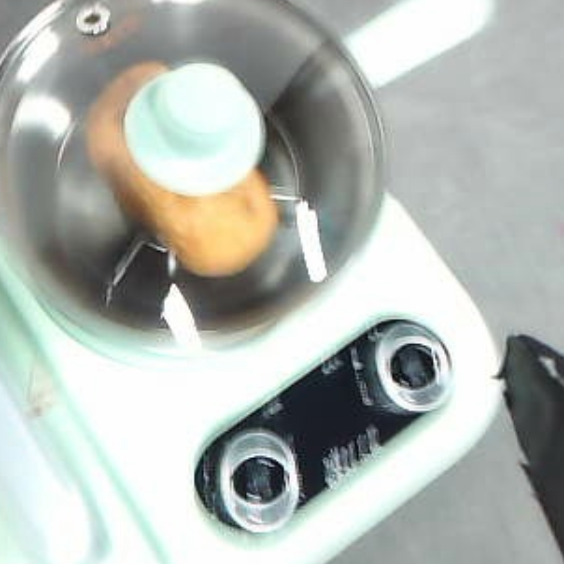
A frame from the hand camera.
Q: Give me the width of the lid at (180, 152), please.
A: Best guess: 15.0 cm.
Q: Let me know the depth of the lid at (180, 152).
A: About 28.9 cm.
